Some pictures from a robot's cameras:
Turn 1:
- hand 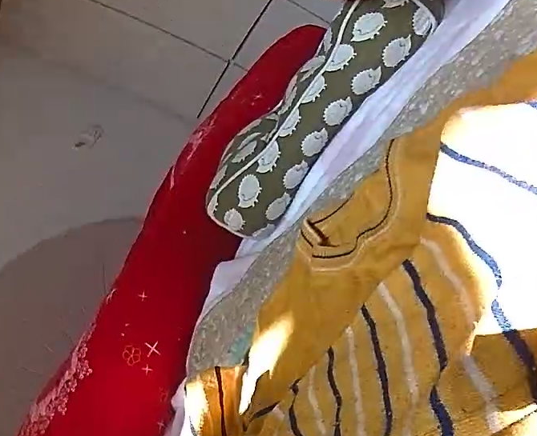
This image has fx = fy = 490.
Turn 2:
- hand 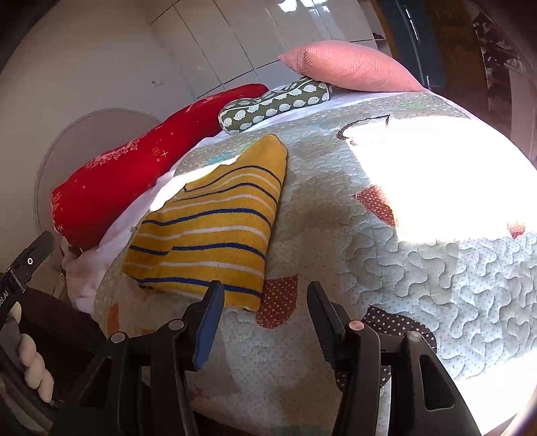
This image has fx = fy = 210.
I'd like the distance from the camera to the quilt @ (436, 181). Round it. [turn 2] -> 0.2 m
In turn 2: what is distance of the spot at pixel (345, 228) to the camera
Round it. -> 0.2 m
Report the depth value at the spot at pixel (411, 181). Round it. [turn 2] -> 0.2 m
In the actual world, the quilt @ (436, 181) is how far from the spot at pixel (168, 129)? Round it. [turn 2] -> 0.9 m
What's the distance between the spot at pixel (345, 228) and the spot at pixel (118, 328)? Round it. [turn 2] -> 0.4 m
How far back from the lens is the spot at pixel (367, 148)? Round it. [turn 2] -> 0.3 m
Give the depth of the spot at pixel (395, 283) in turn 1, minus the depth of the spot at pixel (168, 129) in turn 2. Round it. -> -0.4 m
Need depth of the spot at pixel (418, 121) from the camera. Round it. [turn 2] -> 0.3 m
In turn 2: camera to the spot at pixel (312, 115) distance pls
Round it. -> 0.5 m
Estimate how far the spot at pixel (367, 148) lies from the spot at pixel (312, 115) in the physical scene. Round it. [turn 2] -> 0.3 m
